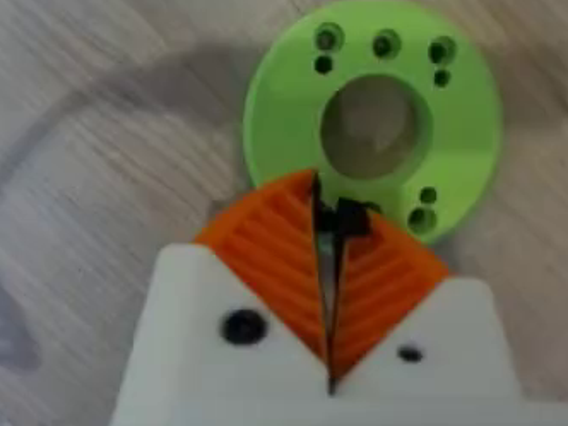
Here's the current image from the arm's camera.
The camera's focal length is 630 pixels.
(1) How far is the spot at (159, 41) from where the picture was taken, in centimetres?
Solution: roughly 21.4 cm
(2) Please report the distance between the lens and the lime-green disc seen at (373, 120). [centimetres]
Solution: roughly 22.0 cm
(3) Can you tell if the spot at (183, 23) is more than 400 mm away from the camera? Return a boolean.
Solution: false
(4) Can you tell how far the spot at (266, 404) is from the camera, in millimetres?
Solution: roughly 115 mm
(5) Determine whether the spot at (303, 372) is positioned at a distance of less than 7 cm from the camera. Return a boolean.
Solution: false
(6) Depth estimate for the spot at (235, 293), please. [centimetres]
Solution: roughly 15.7 cm
